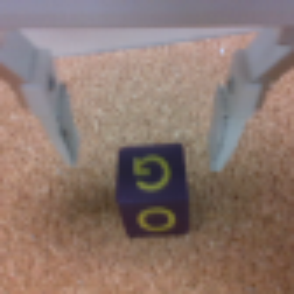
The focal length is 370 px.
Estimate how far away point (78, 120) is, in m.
0.26
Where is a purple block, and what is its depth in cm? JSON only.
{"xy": [152, 194], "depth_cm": 17.6}
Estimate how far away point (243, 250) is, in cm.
18.9
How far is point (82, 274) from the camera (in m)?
0.19
